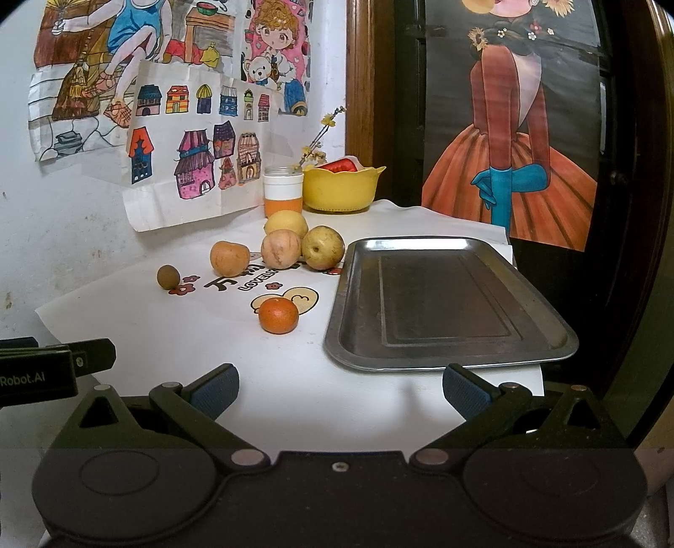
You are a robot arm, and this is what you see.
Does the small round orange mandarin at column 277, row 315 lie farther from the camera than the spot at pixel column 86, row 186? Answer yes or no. No
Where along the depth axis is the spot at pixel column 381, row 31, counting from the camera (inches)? 26.2 inches
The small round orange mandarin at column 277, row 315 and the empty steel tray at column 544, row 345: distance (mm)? 222 millimeters
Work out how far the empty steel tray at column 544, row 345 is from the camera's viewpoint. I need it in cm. 21.9 centimeters
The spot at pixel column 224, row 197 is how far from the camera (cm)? 51.5 centimeters
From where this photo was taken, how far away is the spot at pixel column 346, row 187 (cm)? 63.8 centimeters
